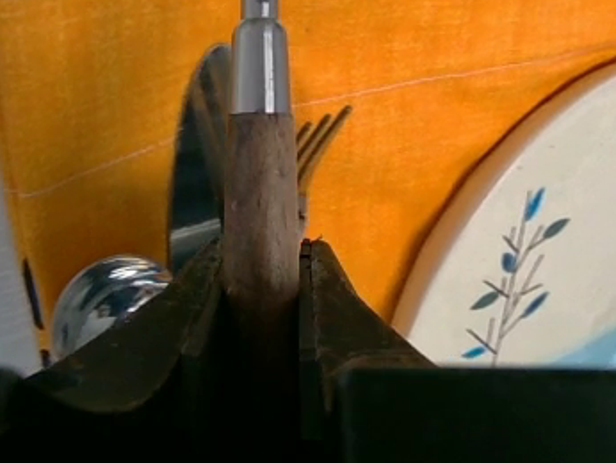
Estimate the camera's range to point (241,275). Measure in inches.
4.2 inches.

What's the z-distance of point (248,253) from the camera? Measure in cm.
10.7 centimeters.

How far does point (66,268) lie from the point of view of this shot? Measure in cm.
16.9 centimeters.

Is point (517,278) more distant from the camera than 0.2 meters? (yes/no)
Yes.

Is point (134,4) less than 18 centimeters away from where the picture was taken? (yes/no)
Yes.

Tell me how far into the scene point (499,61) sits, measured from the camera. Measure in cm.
20.8 centimeters.

